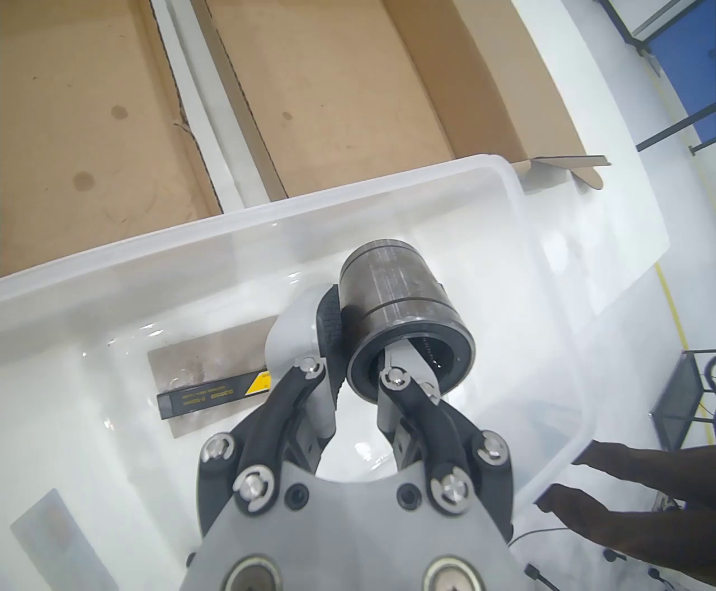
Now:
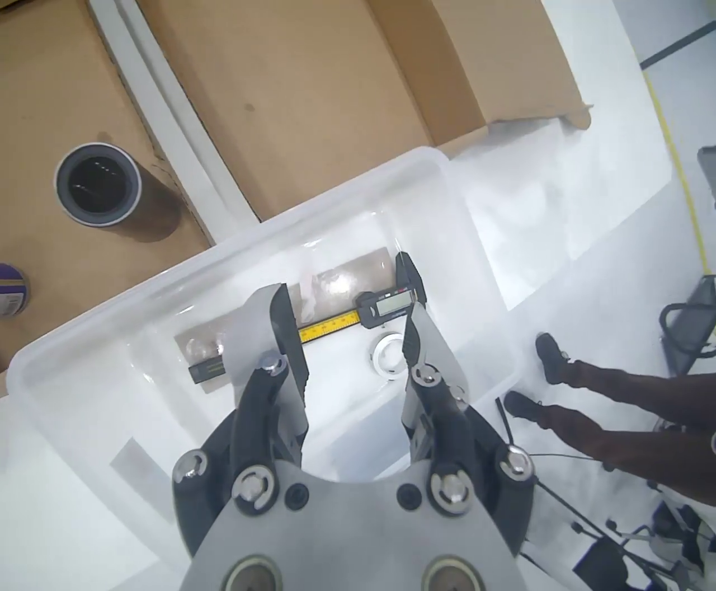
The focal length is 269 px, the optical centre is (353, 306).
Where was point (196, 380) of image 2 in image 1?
[163, 415]
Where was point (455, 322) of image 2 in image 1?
[487, 371]
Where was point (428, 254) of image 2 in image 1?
[458, 290]
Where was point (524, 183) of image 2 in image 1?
[548, 232]
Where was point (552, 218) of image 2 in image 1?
[575, 269]
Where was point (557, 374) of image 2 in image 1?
hidden
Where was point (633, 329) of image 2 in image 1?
[624, 404]
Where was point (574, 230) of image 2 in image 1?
[595, 284]
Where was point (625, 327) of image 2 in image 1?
[617, 401]
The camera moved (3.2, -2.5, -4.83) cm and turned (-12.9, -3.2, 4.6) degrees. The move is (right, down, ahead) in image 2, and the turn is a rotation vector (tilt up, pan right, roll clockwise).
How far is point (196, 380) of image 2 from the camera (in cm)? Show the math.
In image 1: (163, 415)
Lens distortion: too large to triangulate
Depth by eye ≈ 23.1 cm
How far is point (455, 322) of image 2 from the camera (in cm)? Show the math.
In image 1: (487, 371)
Lens distortion: small
Without the rotation = (487, 371) rotated by (12.9, 3.2, -4.6) degrees = (505, 299)
Disparity in x = 505 − 455 = 50 px
Pixels from centre = 505 − 353 = 152 px
Depth = (focal length × move right − pixels from centre × move ahead) / disparity = (269 × 3.2 − 152 × (-4.83)) / 50 = (860.8 − (-734.16)) / 50 = 1594.96 / 50 = 31.9 cm
